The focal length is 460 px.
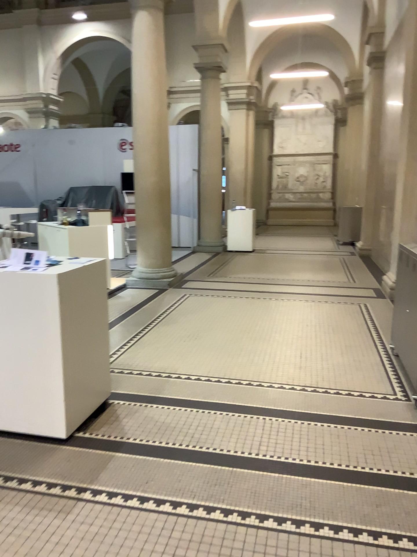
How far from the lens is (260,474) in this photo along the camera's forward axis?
236 cm

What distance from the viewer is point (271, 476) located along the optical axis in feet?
7.70

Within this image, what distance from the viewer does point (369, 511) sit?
6.85 feet

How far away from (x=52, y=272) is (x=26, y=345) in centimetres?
48

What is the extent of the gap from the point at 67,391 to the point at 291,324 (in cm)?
280

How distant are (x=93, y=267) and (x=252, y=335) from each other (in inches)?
85.8

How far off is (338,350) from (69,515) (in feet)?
9.12

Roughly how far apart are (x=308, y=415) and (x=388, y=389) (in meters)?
0.76

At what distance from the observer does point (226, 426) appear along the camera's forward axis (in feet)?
9.34

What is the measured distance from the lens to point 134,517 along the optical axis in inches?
80.7

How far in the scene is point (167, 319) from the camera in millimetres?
4996

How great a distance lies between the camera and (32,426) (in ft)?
9.06

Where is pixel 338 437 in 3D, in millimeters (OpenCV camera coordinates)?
(773, 970, 2721)

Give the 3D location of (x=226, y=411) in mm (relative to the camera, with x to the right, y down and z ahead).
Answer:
(121, 915, 3049)

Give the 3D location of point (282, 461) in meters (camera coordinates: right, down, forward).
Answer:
(0.40, 1.01, 2.47)

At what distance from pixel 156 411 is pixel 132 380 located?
542 millimetres

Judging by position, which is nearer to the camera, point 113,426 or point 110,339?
point 113,426

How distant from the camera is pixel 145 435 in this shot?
273 cm

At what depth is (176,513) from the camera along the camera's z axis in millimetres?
2074
